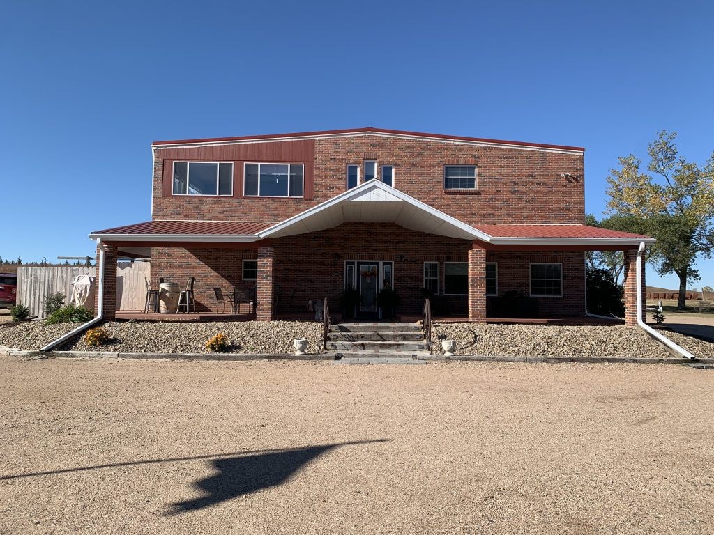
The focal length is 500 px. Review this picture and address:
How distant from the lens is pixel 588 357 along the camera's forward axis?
11.3m

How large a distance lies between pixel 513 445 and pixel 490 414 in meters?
1.32

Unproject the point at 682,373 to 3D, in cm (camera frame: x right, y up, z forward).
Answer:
(657, -214, 1002)

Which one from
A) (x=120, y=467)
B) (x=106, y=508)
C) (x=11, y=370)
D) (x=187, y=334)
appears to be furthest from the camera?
(x=187, y=334)

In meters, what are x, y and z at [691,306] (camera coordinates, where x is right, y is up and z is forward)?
(26.51, -3.07, 39.44)

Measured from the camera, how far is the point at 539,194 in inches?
685

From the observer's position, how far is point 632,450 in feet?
17.0

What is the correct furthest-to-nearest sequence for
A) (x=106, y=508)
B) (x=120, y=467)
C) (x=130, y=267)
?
1. (x=130, y=267)
2. (x=120, y=467)
3. (x=106, y=508)

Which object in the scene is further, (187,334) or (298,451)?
(187,334)

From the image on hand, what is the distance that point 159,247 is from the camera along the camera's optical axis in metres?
16.5

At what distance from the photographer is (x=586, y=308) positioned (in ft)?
57.2

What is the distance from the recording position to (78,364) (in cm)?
1041

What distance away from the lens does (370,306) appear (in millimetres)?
16906

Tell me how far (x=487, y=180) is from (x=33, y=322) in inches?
582

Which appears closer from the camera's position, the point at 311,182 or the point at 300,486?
the point at 300,486

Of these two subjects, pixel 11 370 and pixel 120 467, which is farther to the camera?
pixel 11 370

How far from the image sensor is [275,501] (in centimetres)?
393

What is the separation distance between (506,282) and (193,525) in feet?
49.3

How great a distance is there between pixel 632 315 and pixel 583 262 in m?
3.92

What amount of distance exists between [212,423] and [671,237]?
35.2 meters

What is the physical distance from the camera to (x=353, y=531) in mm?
3453

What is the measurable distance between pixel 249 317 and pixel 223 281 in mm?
2411

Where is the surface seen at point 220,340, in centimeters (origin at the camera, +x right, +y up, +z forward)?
(-320, -171, 1167)
